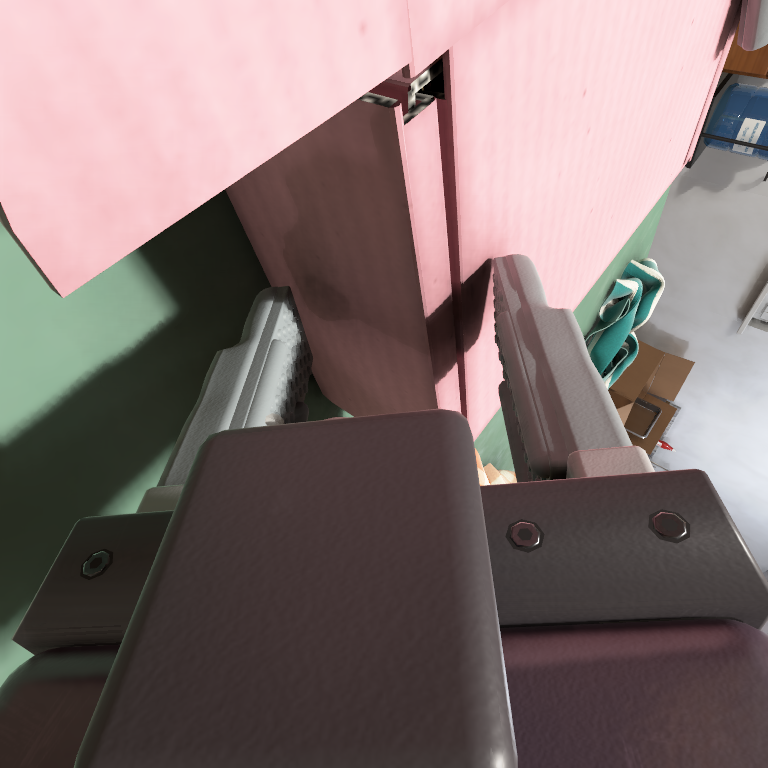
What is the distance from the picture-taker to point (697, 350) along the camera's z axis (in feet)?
12.204

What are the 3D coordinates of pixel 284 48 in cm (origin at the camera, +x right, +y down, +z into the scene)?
(-1.3, -4.3, 6.6)

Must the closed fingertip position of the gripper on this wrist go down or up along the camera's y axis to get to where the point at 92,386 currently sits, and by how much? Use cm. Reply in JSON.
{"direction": "down", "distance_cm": 2.3}

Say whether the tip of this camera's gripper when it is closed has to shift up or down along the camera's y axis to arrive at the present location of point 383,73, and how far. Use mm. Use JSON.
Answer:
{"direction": "up", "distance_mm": 27}

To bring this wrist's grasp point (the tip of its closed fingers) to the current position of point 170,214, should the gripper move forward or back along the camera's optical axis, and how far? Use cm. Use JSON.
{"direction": "back", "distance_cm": 9.2}

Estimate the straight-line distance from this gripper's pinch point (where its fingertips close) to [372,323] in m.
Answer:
0.008

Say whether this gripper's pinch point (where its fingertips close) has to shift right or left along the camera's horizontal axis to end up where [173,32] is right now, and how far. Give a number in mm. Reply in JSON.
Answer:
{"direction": "left", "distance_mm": 26}

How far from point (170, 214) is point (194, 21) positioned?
0.069ft

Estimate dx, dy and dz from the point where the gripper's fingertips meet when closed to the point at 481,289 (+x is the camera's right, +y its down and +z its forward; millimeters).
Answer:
(25, -6, -6)

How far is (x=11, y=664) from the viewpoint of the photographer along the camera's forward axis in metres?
0.178

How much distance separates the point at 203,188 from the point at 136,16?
1.9 cm

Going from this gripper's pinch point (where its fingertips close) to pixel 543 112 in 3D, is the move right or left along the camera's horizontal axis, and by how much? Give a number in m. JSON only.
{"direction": "right", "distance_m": 0.037}

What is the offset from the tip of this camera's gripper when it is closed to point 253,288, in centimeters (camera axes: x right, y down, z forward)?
(-5.1, -1.2, 2.9)

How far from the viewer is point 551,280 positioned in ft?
0.655

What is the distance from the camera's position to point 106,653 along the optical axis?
6.5 centimetres

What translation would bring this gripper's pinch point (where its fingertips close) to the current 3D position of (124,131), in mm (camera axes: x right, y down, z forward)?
(-32, -5, -101)

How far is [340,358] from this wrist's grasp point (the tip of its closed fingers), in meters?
0.046

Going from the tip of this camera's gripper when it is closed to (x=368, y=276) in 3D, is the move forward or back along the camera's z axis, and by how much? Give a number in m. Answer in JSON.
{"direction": "back", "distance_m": 0.020}

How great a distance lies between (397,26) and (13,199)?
6.1cm

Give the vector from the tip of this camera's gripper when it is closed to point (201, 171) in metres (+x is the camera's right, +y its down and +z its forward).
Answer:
(-0.027, -0.005, -0.092)
